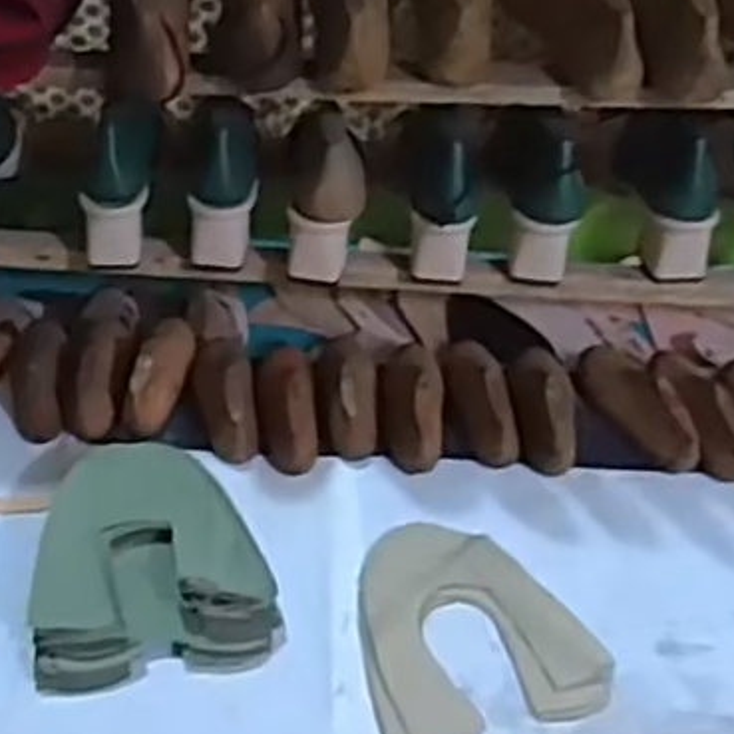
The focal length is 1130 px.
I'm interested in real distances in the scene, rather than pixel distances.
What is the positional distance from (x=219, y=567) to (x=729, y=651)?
1.200 ft

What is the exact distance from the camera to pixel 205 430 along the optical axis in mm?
973

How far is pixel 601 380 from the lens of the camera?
1.020 metres

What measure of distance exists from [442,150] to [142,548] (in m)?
0.394

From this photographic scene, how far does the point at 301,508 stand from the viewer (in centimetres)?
94.9

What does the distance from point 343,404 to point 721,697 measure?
0.337 meters

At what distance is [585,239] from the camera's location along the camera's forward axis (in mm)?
1413

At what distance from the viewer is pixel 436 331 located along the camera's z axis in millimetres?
1312

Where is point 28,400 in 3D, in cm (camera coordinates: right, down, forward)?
(-29.1, 3.0, 96.2)

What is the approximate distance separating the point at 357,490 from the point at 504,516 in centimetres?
11.8

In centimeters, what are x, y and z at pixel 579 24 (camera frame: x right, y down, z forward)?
(16.1, -26.0, 86.1)

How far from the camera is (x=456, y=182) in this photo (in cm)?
93.1

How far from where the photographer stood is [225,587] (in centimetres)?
85.8

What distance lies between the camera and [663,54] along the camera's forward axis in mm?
854

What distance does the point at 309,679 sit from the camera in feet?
2.755

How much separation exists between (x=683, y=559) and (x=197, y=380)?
0.416 meters

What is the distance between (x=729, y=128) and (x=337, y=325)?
1.524 feet

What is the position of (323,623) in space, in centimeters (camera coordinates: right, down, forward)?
(-3.5, 18.3, 86.9)
